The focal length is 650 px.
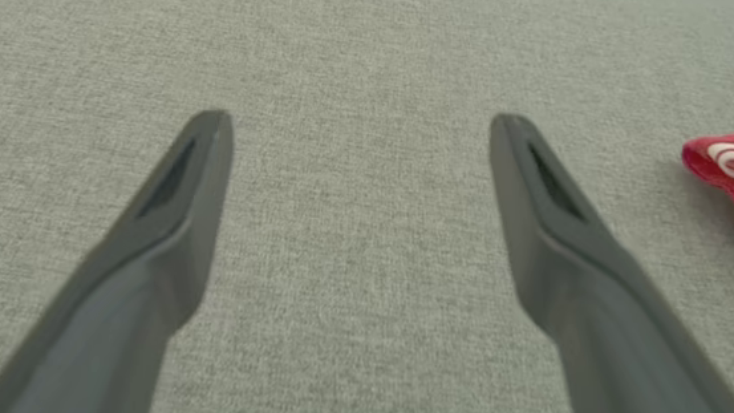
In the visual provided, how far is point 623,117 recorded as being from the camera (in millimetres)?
281

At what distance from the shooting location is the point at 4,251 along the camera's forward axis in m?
0.185

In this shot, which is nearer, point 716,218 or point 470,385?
point 470,385

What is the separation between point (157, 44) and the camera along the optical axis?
0.832 feet

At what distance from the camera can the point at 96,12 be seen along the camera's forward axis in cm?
26.1

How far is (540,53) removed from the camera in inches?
11.99

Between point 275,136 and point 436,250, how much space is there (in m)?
0.071

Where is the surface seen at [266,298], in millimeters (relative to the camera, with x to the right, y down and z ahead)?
(-30, 26, 193)

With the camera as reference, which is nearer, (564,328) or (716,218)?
(564,328)

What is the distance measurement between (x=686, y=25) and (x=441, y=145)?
0.675 ft

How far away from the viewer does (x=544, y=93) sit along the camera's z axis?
11.07 inches

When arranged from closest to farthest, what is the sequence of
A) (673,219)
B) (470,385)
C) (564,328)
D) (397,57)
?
(564,328) → (470,385) → (673,219) → (397,57)

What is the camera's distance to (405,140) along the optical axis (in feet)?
0.802

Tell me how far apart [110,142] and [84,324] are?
160 millimetres

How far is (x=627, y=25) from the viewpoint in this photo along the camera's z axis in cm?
34.4

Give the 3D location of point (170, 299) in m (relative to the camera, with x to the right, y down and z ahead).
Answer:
(-0.024, 0.011, 0.081)

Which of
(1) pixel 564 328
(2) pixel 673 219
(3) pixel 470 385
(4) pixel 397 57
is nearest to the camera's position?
(1) pixel 564 328

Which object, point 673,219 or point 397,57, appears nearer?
point 673,219

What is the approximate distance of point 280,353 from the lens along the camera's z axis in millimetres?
184

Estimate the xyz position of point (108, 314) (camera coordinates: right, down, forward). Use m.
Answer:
(-0.028, 0.012, 0.072)

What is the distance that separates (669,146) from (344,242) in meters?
0.152

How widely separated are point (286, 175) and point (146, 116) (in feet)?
0.184

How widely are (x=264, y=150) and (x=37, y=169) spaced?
7.4cm
